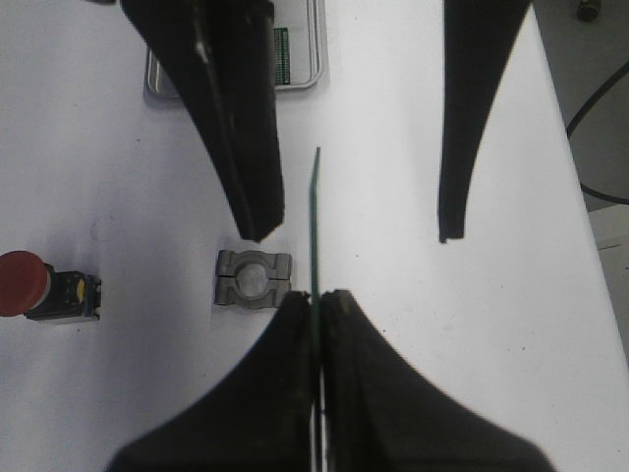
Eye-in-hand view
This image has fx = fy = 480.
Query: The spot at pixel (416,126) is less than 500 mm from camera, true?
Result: yes
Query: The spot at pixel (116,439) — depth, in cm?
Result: It's roughly 31.7 cm from the lens.
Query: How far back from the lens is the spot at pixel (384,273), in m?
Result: Maybe 0.338 m.
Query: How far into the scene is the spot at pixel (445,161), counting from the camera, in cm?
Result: That's 11.4 cm.
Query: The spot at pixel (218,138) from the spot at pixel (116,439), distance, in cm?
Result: About 27.7 cm, straight-line.
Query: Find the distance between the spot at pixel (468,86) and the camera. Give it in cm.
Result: I'd estimate 10.6 cm.
